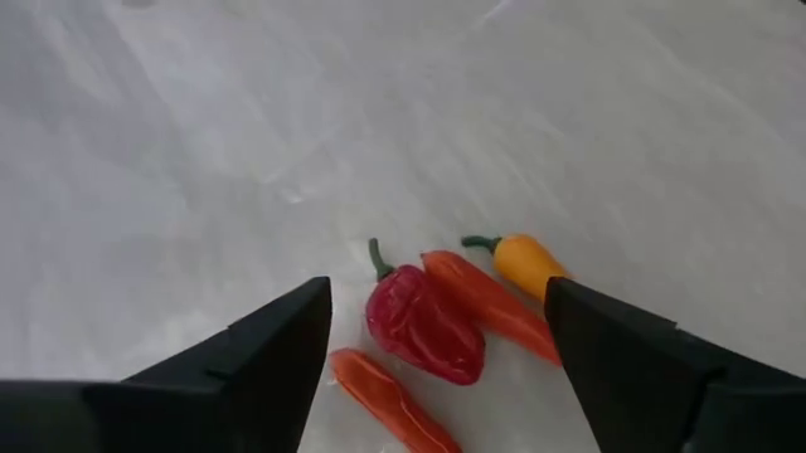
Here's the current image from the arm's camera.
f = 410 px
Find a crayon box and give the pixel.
no crayon box in view
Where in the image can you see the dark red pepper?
x=422, y=326
